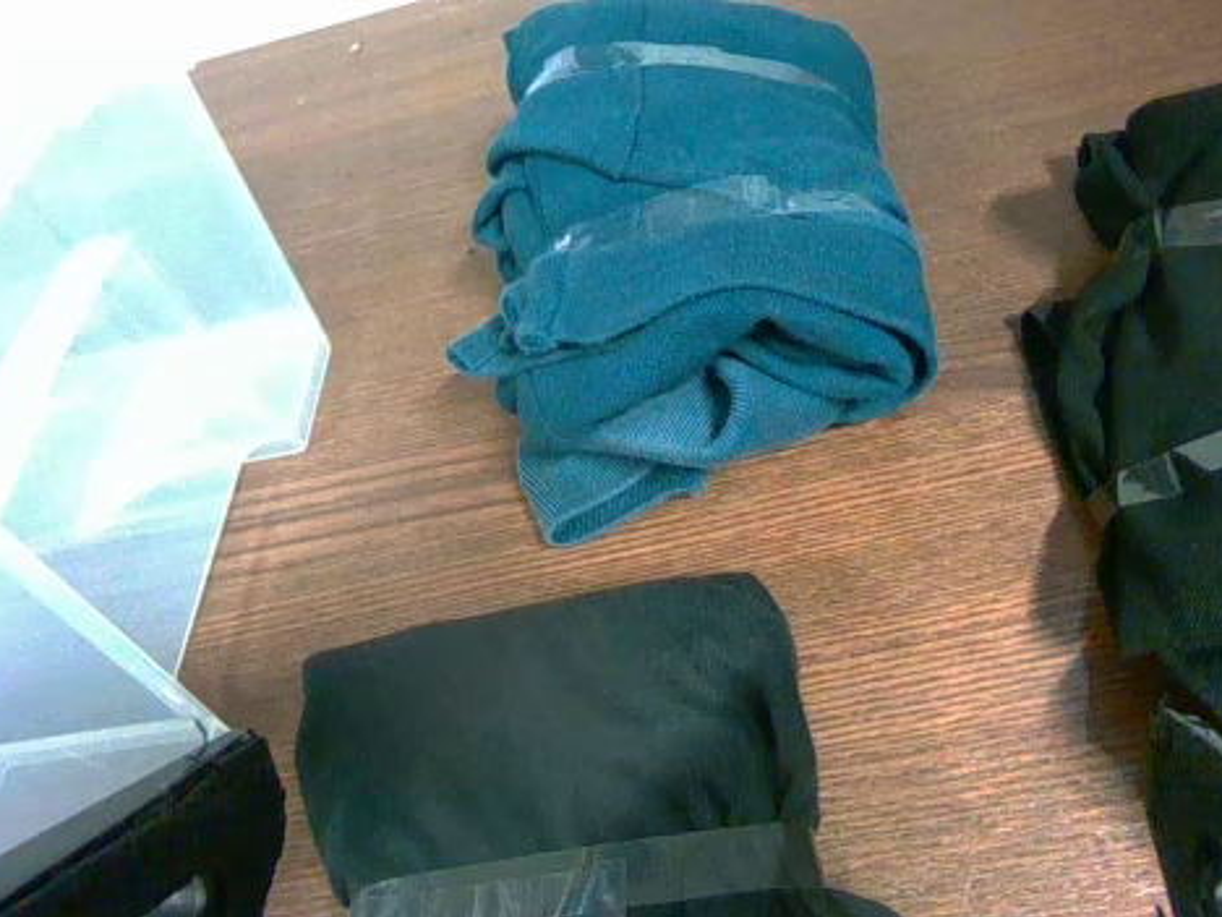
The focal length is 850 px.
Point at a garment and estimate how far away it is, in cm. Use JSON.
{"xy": [714, 327], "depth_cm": 22.3}
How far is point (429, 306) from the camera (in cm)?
33.6
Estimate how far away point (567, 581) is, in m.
0.25
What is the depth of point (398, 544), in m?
0.27
